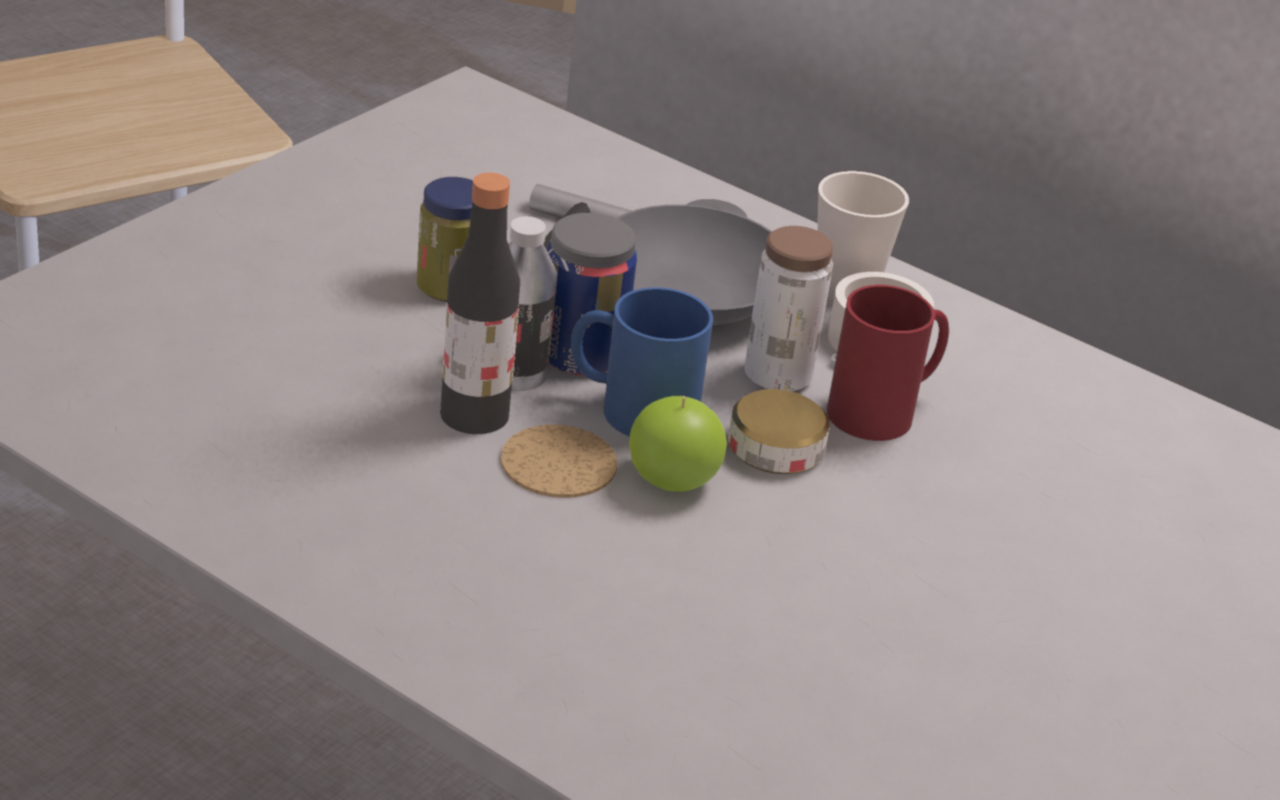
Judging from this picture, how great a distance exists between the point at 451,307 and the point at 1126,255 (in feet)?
2.67

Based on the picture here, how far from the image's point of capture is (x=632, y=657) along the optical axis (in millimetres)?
1641

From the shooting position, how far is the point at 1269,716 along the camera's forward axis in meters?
1.66

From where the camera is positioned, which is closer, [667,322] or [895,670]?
[895,670]

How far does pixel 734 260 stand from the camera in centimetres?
210.8

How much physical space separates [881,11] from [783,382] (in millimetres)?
567

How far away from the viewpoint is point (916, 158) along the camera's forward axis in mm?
2371

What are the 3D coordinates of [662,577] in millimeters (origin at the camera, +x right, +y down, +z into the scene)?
(18, 141, 1722)

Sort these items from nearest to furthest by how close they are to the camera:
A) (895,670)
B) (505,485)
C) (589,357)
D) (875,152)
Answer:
(895,670), (505,485), (589,357), (875,152)

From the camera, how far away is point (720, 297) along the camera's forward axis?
6.792ft

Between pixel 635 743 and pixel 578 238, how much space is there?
50.9 centimetres

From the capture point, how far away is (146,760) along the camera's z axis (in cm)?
276.3

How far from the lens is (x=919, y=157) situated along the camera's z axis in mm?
2368

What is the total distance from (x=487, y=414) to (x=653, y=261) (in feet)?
1.08

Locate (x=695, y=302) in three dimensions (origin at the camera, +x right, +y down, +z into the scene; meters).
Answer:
(0.048, -0.084, 1.873)

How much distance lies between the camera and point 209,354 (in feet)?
6.27

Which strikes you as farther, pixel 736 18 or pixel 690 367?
pixel 736 18
